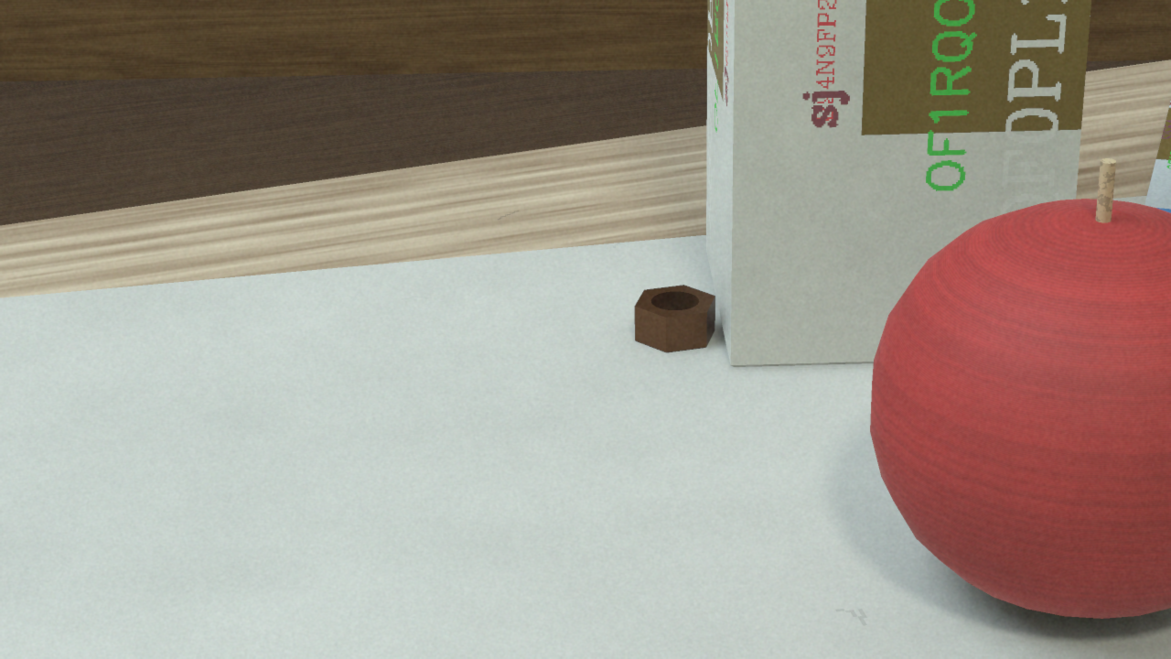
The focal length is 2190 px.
The surface at (1008, 59) lies at roughly 44 centimeters from the camera.
The nut at (674, 318) lies at roughly 47 centimeters from the camera.
The surface at (978, 454) lies at roughly 34 centimeters from the camera.
The surface at (743, 243) lies at roughly 45 centimeters from the camera.
The surface at (1066, 542) lies at roughly 34 centimeters from the camera.
The surface at (126, 306) lies at roughly 50 centimeters from the camera.
